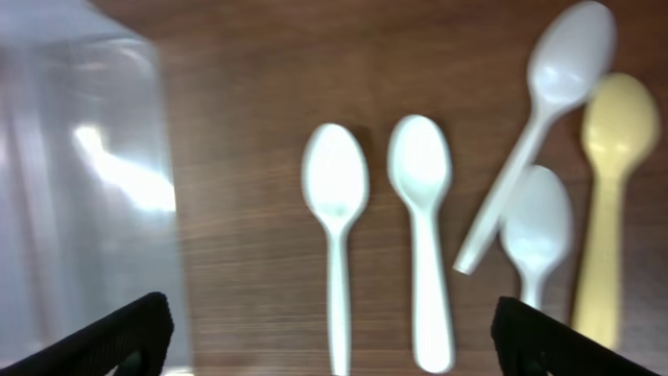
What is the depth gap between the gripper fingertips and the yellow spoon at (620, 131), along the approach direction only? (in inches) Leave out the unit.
4.5
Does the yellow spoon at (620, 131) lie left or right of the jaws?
right
